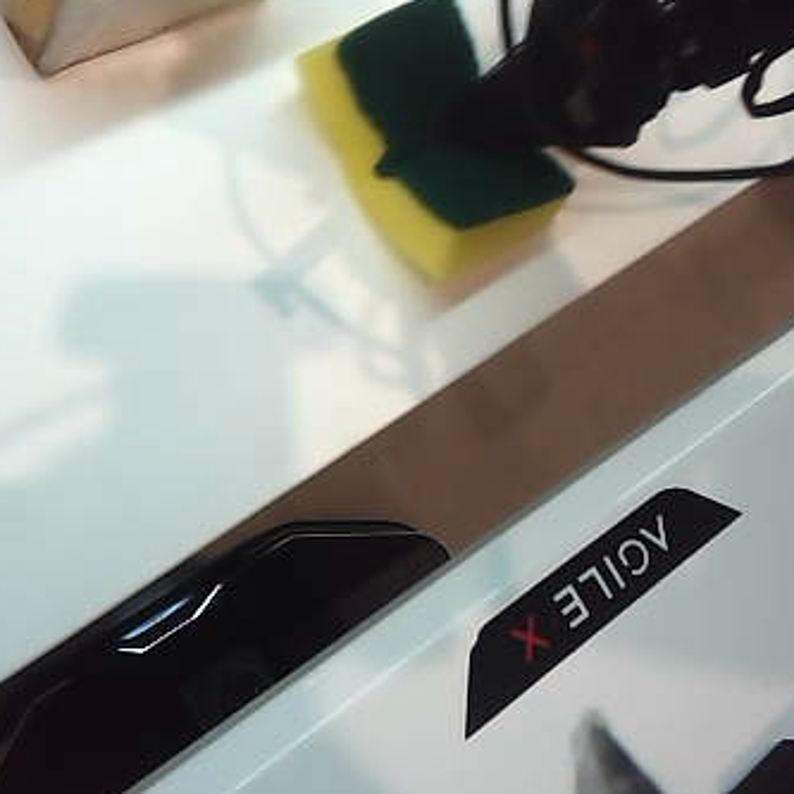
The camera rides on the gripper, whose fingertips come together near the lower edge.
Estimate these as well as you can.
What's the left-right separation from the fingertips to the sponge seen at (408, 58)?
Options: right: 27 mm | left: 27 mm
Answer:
right: 27 mm
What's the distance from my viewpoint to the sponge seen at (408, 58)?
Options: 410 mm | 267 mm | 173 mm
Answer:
410 mm
